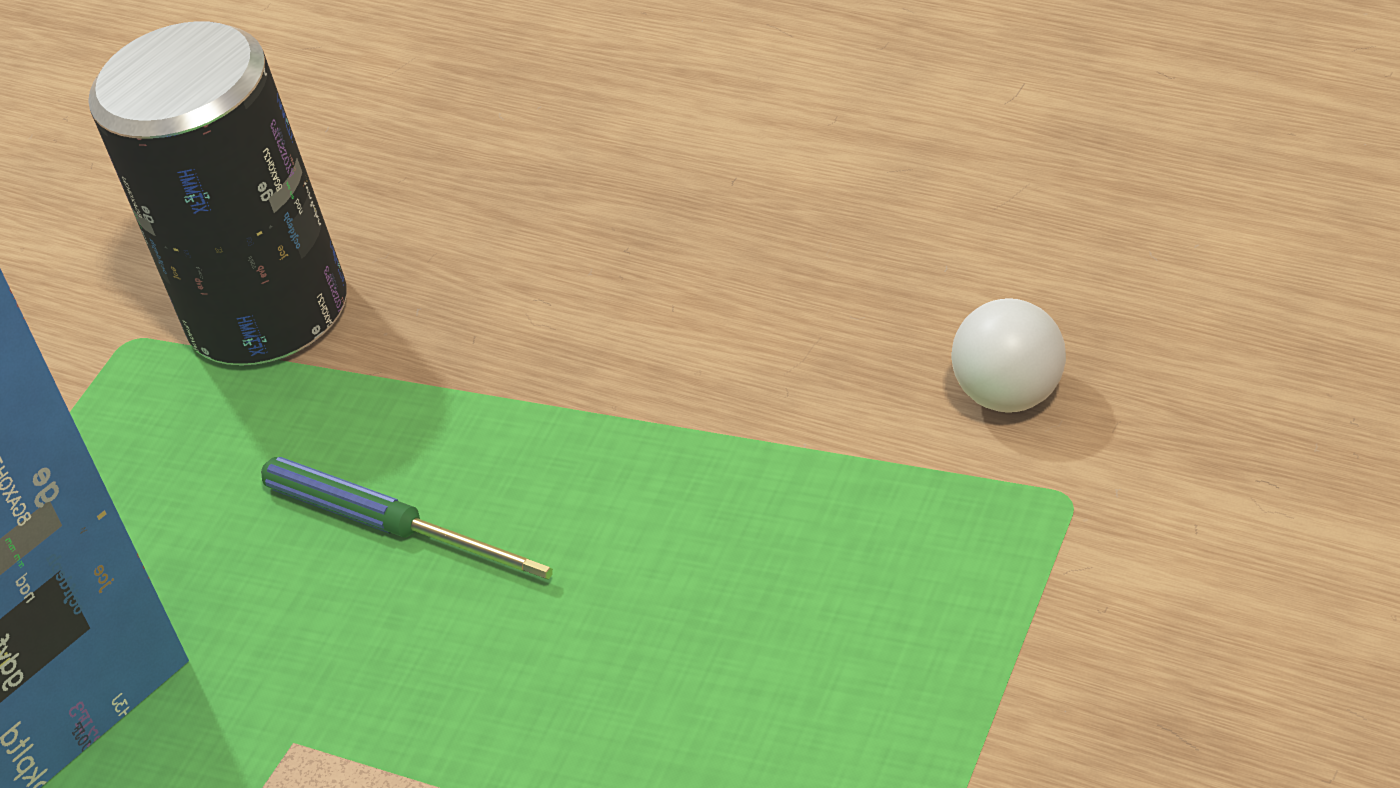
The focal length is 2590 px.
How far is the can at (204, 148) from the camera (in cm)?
98.1
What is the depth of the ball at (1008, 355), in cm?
89.4
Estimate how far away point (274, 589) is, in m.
0.918
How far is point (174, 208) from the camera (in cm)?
94.7
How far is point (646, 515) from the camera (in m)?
0.912
